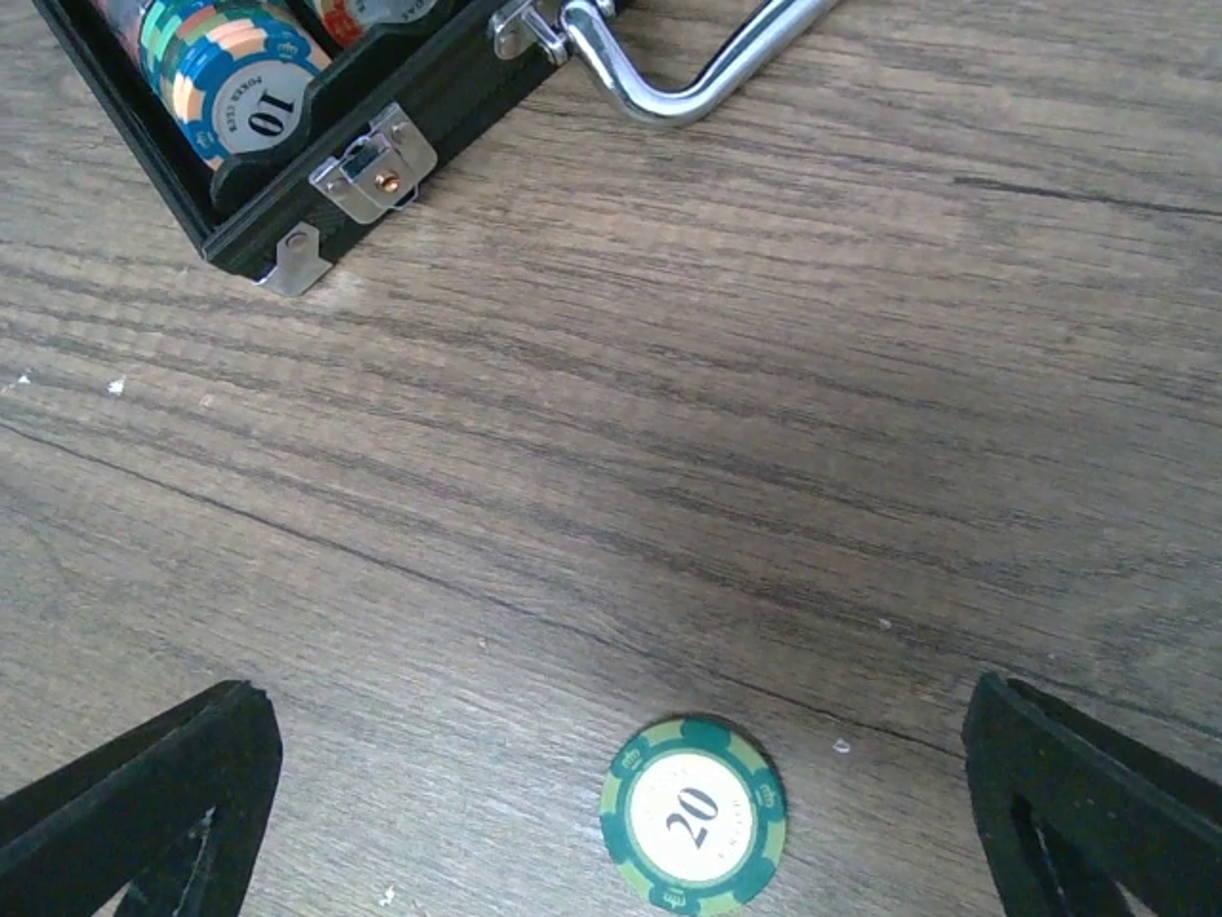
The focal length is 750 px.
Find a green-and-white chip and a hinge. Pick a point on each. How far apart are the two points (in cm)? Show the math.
Green-and-white chip: at (694, 797), depth ≈ 15.9 cm
Hinge: at (379, 172), depth ≈ 17.4 cm
Offset across the image ≈ 15.7 cm
Depth offset = 17.4 - 15.9 = 1.5 cm
Total distance = sqrt(offset across the image^2 + depth offset^2) = sqrt(15.7^2 + 1.5^2) = 15.8 cm
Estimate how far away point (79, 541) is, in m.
0.208
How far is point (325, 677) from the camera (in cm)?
18.5
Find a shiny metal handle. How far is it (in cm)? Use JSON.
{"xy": [579, 33], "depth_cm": 16.9}
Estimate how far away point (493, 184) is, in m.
0.196
